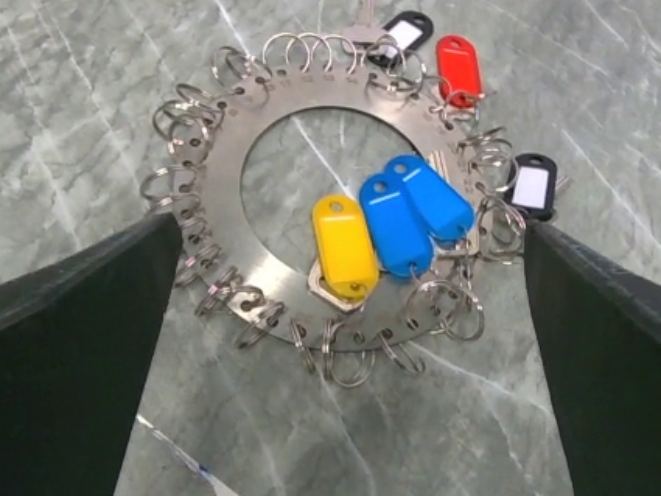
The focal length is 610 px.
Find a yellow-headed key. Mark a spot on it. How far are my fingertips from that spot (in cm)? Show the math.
Where the fingertips would meet: at (348, 233), depth ≈ 14.9 cm
Yellow-headed key: at (349, 261), depth ≈ 24.3 cm
Forward = object depth − fingertip depth = 24.3 − 14.9 = 9.4 cm
Right of the fingertips ≈ -0.4 cm
Down from the fingertips ≈ 2.3 cm
Distance = √(forward² + right² + down²) = √(9.4² + (-0.4)² + 2.3²) = 9.7 cm
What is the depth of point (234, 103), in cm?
27.7
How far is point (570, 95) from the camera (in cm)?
33.9
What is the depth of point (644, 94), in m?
0.357
